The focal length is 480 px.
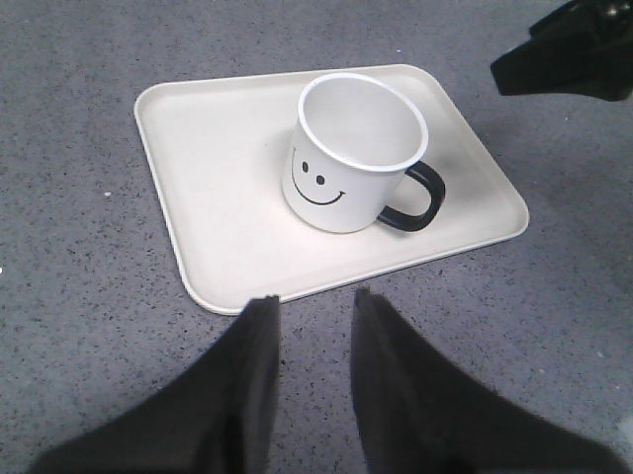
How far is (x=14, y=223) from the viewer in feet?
1.074

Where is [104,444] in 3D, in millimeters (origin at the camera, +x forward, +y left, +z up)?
(61, 27, -29)

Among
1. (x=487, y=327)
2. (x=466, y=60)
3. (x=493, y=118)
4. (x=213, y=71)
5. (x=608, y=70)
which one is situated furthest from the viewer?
(x=466, y=60)

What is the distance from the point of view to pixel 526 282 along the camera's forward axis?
400 mm

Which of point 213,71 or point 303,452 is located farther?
point 213,71

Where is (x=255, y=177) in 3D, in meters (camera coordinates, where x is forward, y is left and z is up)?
(0.394, 0.050, 0.031)

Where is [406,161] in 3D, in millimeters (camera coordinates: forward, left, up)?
(318, -58, 35)

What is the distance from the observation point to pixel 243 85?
0.446 m

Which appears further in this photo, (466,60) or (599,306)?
(466,60)

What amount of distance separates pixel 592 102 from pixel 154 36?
498 millimetres

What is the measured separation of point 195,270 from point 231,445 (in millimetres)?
273

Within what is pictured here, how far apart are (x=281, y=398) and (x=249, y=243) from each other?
0.111m

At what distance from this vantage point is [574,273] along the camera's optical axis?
1.372 feet

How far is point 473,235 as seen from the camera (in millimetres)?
413

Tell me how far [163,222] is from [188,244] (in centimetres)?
2.7

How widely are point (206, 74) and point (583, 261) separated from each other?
379 millimetres

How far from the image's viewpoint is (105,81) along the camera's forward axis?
421 mm

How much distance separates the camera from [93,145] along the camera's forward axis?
37.9 centimetres

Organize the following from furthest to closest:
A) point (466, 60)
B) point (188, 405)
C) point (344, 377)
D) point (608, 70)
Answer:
point (466, 60) → point (344, 377) → point (608, 70) → point (188, 405)

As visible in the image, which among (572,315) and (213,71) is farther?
(213,71)

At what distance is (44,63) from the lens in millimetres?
416

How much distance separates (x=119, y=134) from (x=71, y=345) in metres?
0.174

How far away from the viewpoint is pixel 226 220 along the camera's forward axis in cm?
36.4
